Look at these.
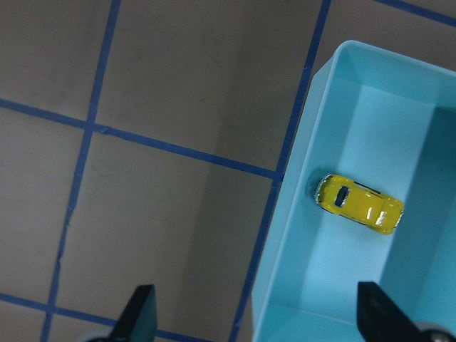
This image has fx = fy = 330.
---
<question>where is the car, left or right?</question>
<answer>right</answer>
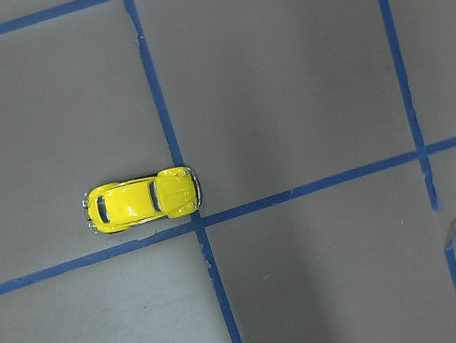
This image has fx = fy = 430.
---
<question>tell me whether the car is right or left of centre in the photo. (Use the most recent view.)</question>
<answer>left</answer>
